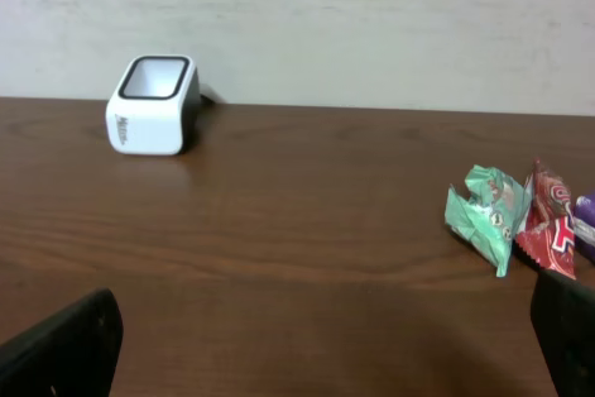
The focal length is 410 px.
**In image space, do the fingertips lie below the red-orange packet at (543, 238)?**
Yes

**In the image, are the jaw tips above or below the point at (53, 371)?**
Above

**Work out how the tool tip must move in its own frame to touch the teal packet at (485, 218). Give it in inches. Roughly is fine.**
Right 5 inches, down 4 inches, forward 8 inches

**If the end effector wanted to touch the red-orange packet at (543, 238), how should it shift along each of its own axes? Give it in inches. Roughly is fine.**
Right 7 inches, down 4 inches, forward 8 inches

